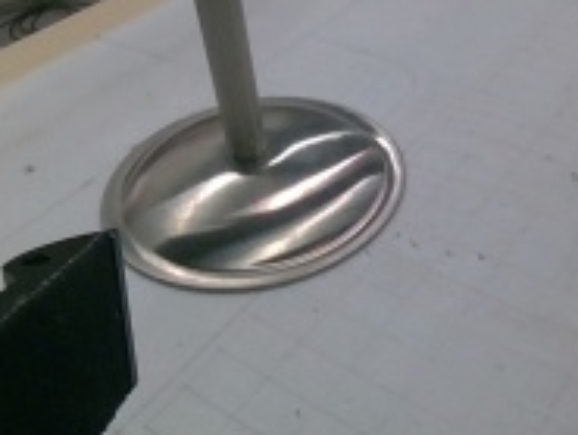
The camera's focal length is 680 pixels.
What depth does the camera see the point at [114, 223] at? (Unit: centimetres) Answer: 33.3 cm
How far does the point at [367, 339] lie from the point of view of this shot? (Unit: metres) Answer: 0.263 m
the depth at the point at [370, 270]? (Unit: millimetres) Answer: 291 mm
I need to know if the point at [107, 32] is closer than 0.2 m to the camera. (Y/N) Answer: N
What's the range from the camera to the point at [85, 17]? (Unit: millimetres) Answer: 519 mm
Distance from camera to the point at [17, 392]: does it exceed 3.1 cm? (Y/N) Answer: Y
